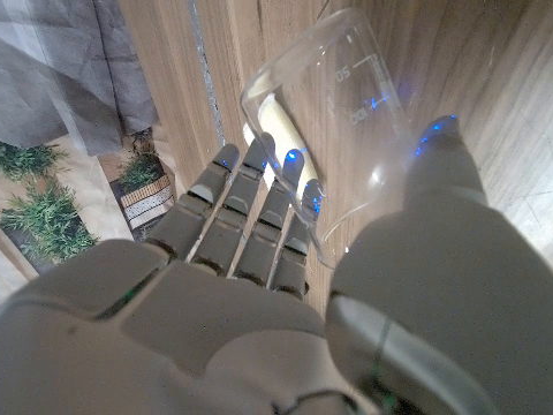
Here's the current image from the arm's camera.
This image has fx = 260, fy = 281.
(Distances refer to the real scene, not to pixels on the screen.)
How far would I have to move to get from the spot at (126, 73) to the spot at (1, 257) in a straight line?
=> Approx. 39 cm
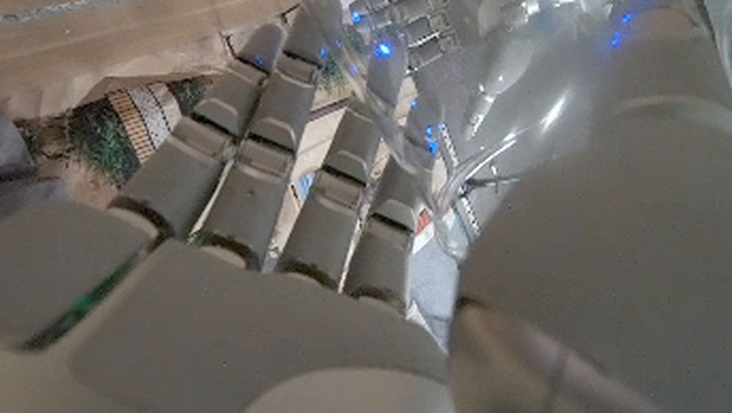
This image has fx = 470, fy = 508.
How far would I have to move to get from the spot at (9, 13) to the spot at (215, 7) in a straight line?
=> Approx. 28 cm
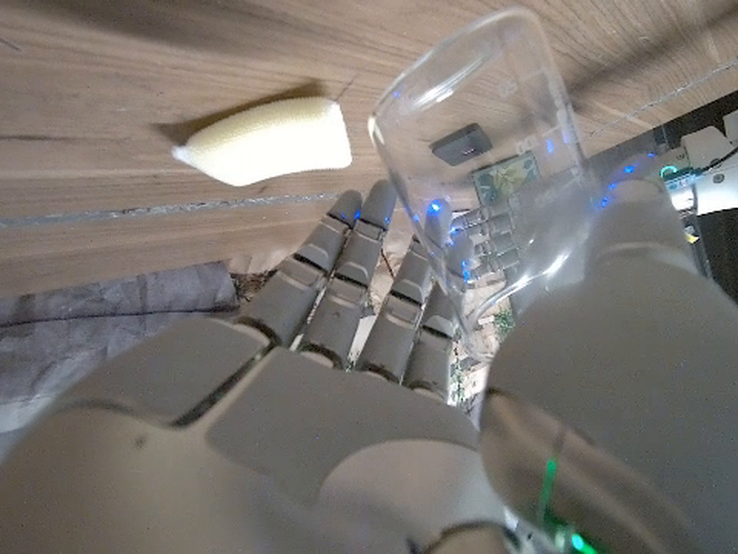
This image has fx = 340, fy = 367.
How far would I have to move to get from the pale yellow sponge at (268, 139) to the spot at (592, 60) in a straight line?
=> Approx. 28 cm
